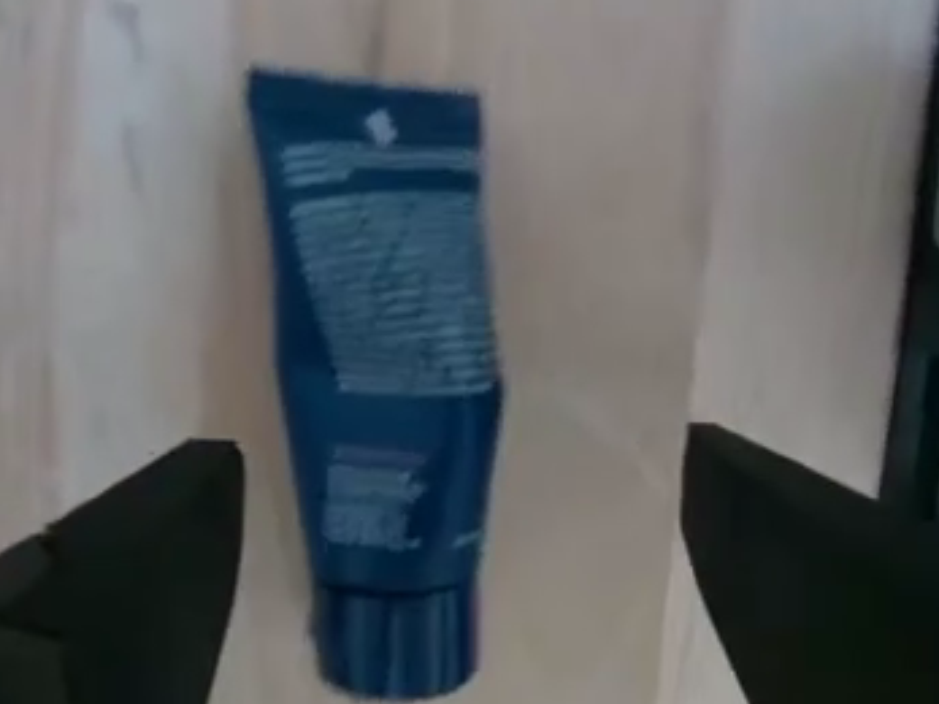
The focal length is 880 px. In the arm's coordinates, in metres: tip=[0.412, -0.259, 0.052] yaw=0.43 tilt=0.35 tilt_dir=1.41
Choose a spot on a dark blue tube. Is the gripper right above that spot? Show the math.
Dark blue tube: at (372, 350)
Going straight down, the gripper lands at: (407, 415)
Offset right in the picture ≈ -0.005 m
Offset up in the picture ≈ 0.010 m
Picture right, in the arm's axes = (cos(yaw), sin(yaw)) = (cos(0.43), sin(0.43)) = (0.909, 0.417)
Picture up, in the arm's axes = (-sin(yaw), cos(yaw)) = (-0.417, 0.909)
Move = offset right · picture right + offset up · picture up = -0.005 · (0.909, 0.417) + 0.010 · (-0.417, 0.909) = (-0.009, 0.007) m
Goal = tip + move = (0.412, -0.259) + (-0.009, 0.007) = (0.403, -0.252) m
Distance to move = √((-0.009)² + 0.007²) = 0.011 m
Lined up (within 0.02 m)? 0.011 < 0.02, so yes
